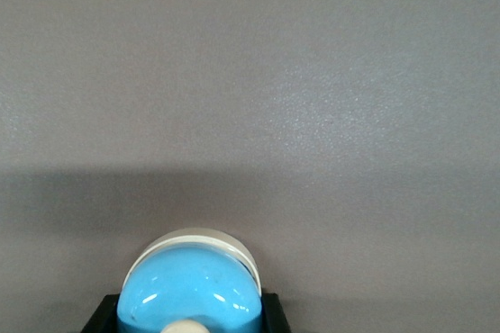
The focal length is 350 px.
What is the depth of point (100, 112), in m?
0.153
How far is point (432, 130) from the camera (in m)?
0.149
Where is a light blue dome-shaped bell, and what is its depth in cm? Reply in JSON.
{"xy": [190, 304], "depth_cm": 12.0}
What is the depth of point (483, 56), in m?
0.146
